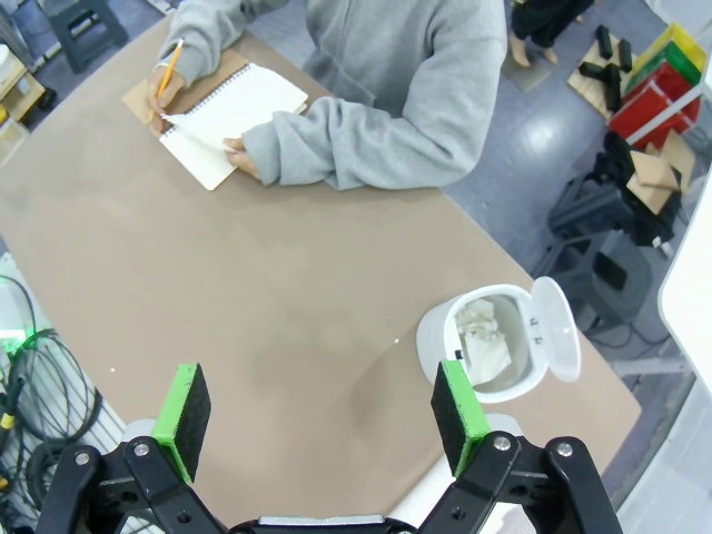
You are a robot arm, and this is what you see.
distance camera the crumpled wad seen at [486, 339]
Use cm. 46.4 cm
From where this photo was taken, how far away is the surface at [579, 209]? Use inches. 55.8 in
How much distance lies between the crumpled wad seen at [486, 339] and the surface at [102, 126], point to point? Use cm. 70.2 cm
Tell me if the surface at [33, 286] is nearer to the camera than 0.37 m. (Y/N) N
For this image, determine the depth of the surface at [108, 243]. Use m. 0.547 m
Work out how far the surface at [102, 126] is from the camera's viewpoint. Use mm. 580 mm
